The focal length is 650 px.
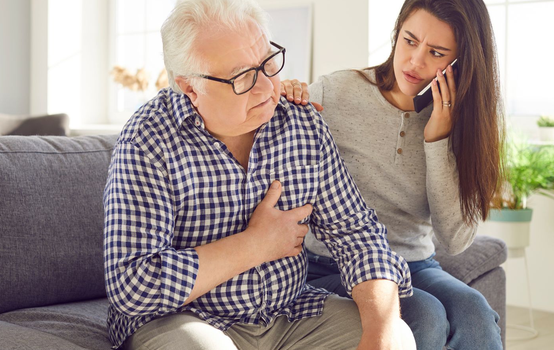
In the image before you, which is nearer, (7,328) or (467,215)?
(7,328)

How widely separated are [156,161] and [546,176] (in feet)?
7.30

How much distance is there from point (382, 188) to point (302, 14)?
7.82ft

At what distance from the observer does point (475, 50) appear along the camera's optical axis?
1.62 m

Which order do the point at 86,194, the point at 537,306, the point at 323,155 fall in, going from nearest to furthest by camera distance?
1. the point at 323,155
2. the point at 86,194
3. the point at 537,306

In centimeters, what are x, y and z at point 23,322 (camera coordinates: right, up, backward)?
(-61, -36, -159)

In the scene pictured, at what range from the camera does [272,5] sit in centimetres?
404

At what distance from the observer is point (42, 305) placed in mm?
1732

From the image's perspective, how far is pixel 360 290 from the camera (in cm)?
140

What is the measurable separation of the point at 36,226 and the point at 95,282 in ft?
0.77

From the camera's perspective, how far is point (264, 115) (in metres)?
1.41

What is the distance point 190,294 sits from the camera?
1269 mm

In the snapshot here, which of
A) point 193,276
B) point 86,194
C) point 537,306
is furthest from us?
point 537,306

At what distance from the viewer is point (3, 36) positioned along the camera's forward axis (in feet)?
17.8

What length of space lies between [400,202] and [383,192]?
5 cm

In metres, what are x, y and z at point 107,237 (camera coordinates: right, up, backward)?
(-0.33, -0.12, -1.28)

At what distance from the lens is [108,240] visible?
1275mm

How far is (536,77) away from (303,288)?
99.7 inches

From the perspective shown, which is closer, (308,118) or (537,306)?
(308,118)

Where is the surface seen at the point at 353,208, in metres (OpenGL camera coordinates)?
(0.18, -0.08, -1.50)

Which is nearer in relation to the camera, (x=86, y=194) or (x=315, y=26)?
(x=86, y=194)

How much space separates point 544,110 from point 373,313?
2.61 meters

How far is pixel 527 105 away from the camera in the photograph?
3.60m
